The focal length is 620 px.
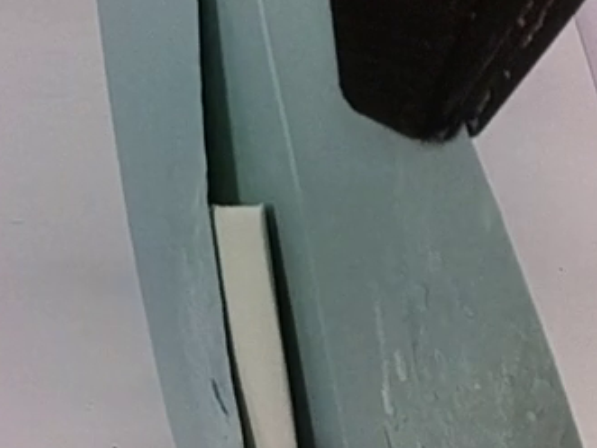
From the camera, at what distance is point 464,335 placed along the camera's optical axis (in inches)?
2.79

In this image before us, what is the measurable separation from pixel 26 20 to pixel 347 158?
36.2cm

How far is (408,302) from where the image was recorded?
78 mm

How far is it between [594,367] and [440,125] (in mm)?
506

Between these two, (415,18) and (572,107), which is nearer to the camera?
(415,18)

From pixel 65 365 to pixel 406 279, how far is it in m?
0.287

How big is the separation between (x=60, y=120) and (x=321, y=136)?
1.033ft

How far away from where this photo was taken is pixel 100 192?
14.00 inches

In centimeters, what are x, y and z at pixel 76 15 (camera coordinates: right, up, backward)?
(-14.9, 14.0, -38.3)

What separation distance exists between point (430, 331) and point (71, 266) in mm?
298

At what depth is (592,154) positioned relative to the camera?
0.572 m

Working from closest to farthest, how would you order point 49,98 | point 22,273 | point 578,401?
point 22,273 → point 49,98 → point 578,401

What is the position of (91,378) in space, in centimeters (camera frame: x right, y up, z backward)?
(-11.4, -8.5, -32.1)

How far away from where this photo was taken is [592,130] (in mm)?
586

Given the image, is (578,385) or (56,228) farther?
(578,385)

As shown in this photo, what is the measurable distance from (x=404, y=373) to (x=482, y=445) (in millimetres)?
15

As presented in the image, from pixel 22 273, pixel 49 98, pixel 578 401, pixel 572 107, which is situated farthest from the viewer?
pixel 572 107

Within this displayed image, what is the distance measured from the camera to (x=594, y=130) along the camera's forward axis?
1.928 feet

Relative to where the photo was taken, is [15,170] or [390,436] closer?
[390,436]

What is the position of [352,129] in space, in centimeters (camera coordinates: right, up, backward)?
(0.7, 1.2, -7.9)

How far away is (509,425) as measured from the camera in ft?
0.221

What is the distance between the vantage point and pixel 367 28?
0.064m

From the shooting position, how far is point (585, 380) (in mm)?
477
